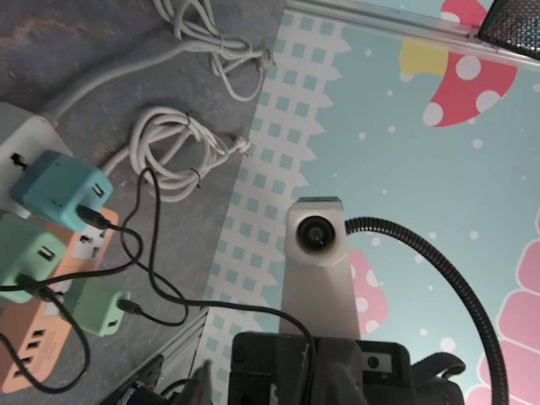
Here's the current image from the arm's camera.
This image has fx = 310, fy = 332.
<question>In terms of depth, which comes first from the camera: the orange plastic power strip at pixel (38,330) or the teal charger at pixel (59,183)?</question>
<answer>the teal charger</answer>
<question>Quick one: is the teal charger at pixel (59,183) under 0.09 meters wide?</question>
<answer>yes</answer>
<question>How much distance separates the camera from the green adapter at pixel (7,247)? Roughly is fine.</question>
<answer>18 centimeters</answer>
